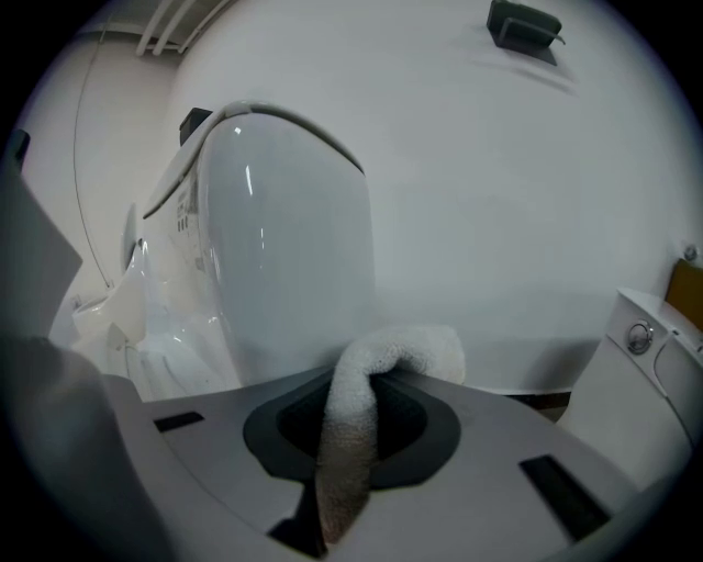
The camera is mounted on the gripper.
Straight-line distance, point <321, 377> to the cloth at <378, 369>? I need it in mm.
Approx. 33mm.
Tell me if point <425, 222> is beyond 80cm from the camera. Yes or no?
No.
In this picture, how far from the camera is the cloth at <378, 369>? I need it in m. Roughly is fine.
Approx. 0.09m.
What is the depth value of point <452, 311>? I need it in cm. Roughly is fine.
Approx. 36cm.
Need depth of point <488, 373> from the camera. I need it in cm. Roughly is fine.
Approx. 37cm.
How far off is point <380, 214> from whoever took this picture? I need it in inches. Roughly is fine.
Approx. 14in.
